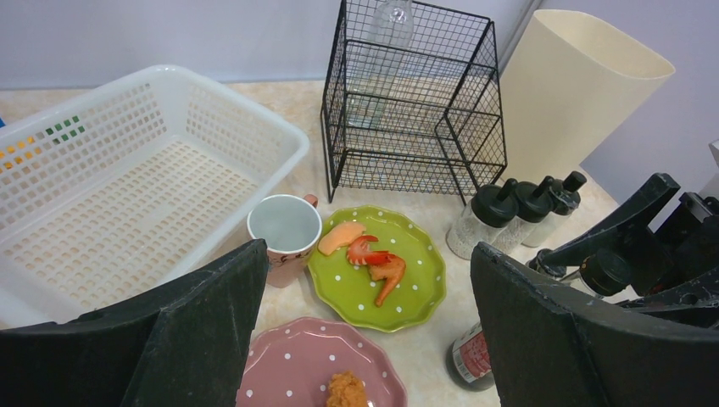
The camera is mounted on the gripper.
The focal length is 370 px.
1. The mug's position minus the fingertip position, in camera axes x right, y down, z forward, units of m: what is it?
(-0.100, 0.001, 0.300)
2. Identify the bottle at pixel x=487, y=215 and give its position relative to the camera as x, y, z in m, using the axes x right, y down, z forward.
(0.167, 0.017, 0.499)
